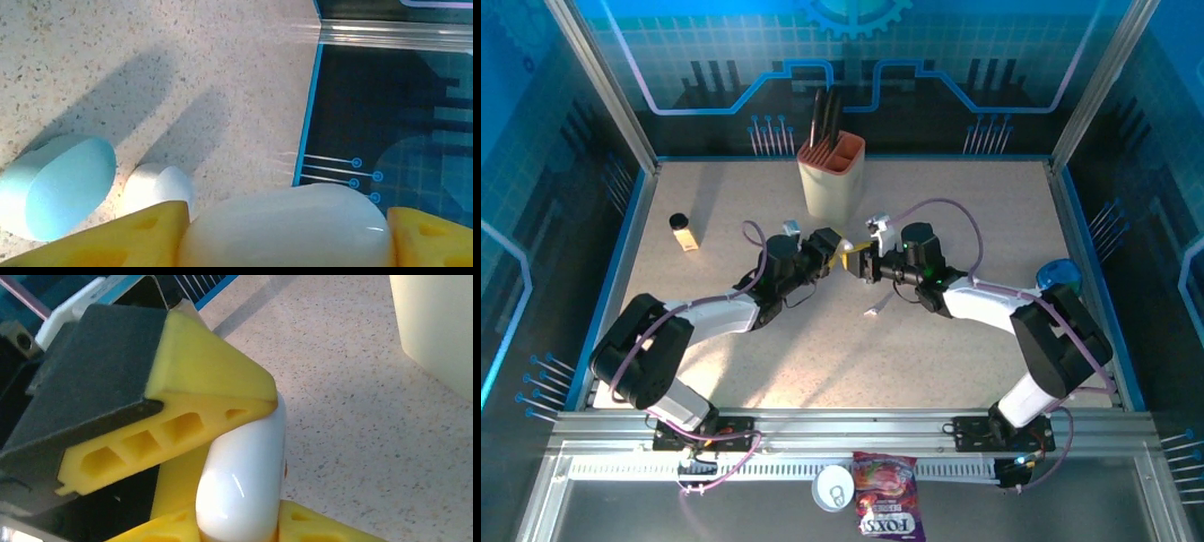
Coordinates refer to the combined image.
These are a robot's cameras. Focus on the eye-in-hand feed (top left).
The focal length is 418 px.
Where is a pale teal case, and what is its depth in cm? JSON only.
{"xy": [55, 186], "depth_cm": 19.0}
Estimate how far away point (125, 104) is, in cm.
27.1
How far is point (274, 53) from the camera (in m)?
0.545
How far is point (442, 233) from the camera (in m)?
0.074
